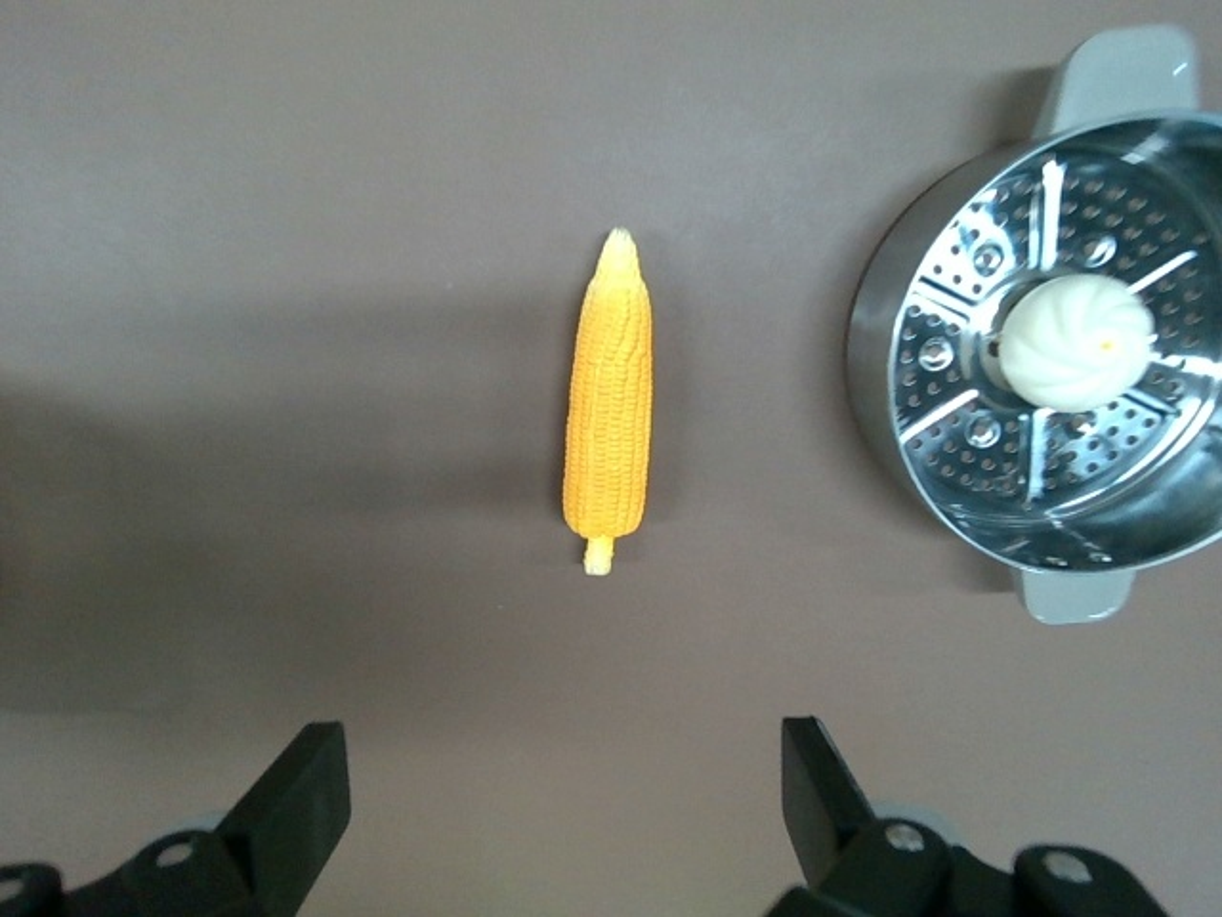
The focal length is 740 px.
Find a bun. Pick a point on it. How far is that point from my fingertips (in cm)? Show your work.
Where the fingertips would meet: at (567, 730), depth ~ 16.4 cm
Bun: at (1077, 342), depth ~ 40.3 cm
Ahead = object depth - fingertip depth = 40.3 - 16.4 = 23.9 cm
Right of the fingertips ~ 26.5 cm
Down from the fingertips ~ -12.5 cm
Straight-line distance = sqrt(ahead**2 + right**2 + down**2) = sqrt(23.9**2 + 26.5**2 + (-12.5)**2) = 37.8 cm
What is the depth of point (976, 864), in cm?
10.7
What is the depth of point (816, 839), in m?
0.123
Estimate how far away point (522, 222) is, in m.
0.429
